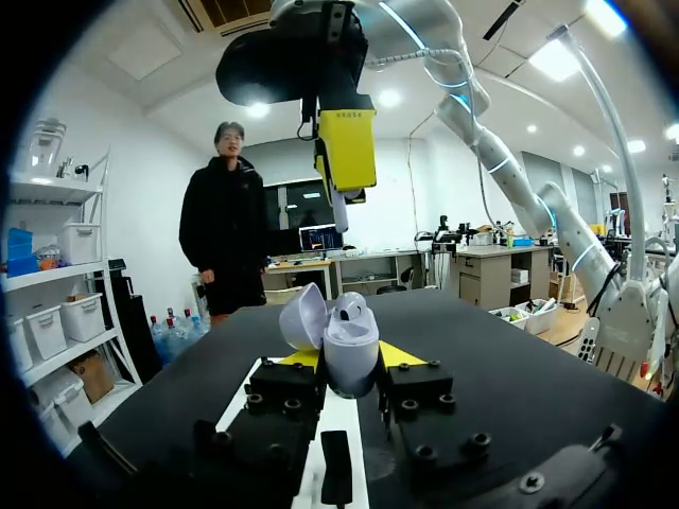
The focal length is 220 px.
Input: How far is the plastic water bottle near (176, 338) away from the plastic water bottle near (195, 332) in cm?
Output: roughly 19.2 cm
